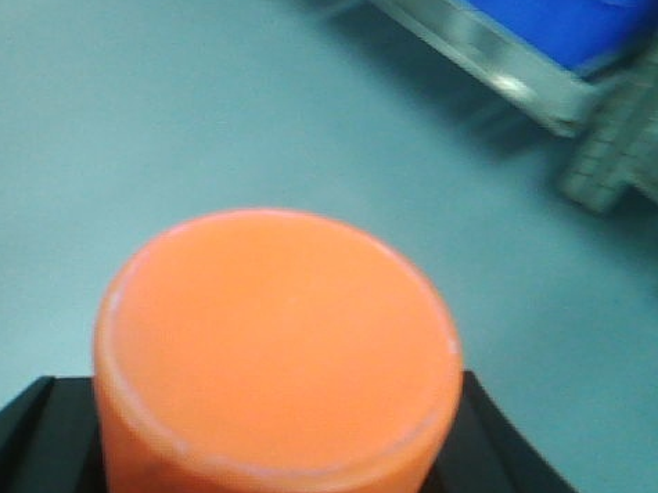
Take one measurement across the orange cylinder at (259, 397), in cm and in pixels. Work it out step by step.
True size ≈ 4.2 cm
Endpoints: (96, 397), (457, 397)
Size in pixels = 457 − 96 = 361 px
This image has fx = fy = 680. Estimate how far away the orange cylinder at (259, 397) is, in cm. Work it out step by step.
Distance = focal length × true size ÷ size in pixels = 680 × 4.2 ÷ 361 = 7.9 cm
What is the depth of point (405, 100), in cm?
183.6
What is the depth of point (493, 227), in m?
1.48
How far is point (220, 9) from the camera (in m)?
2.13
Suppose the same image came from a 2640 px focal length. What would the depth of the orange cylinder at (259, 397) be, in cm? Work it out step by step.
Distance = focal length × true size ÷ size in pixels = 2640 × 4.2 ÷ 361 = 30.7 cm
